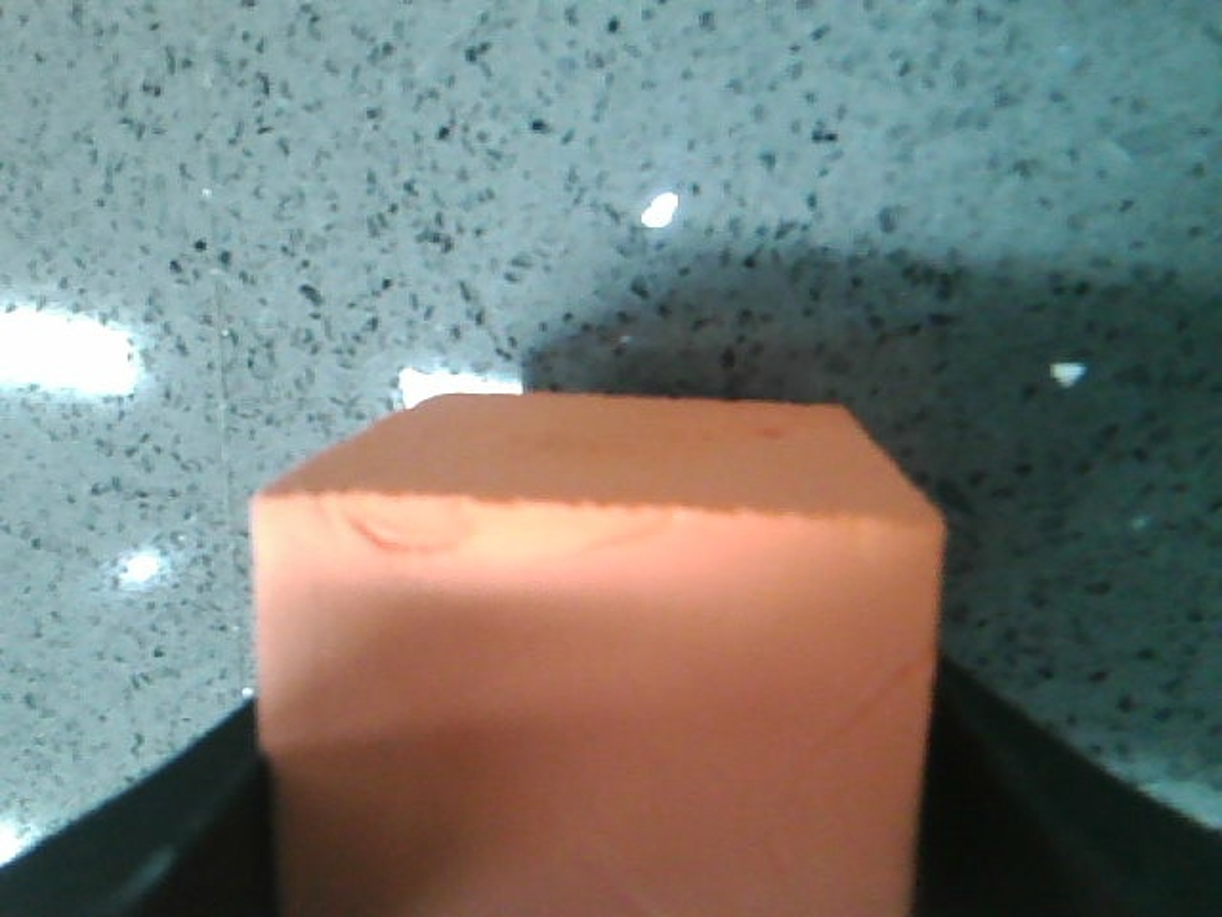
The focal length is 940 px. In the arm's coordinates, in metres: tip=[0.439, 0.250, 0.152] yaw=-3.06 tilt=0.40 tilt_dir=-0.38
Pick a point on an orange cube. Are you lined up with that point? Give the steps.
Orange cube: at (596, 652)
Spot straight below the gripper: (629, 694)
Gap right in the image ≈ 0.011 m (measured parallel to the ground, though from here the point appears left of the landing spot)
Gap up in the image ≈ 0.022 m
Image right, in the arm's axes = (cos(yaw), sin(yaw)) = (cos(-3.06), sin(-3.06)) = (-0.997, -0.082)
Image up, in the arm's axes = (-sin(yaw), cos(yaw)) = (0.082, -0.997)
Move = gap right × image right + gap up × image up = 0.011 × (-0.997, -0.082) + 0.022 × (0.082, -0.997) = (-0.009, -0.023) m
Goal = tip + move = (0.439, 0.250) + (-0.009, -0.023) = (0.430, 0.227) m
Distance to move = √((-0.009)² + (-0.023)²) = 0.025 m
Lined up (within 0.02 m)? 0.025 ≥ 0.02, so no
